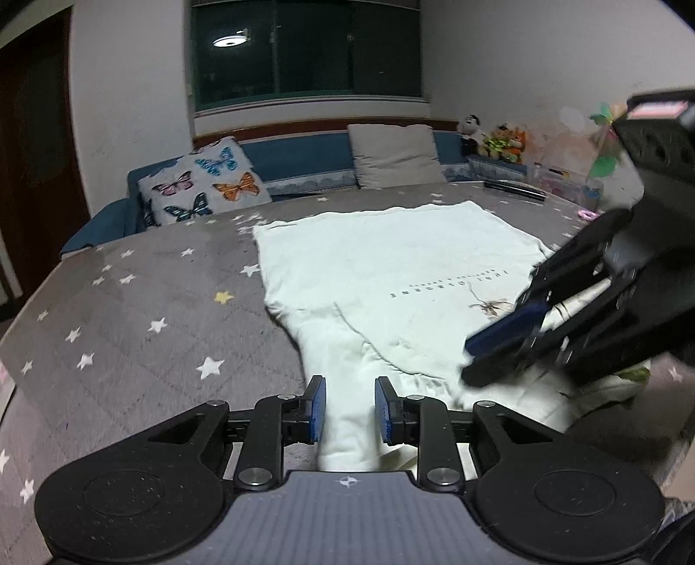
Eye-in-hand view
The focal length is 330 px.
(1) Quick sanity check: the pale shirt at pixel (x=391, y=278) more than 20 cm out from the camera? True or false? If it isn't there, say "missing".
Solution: true
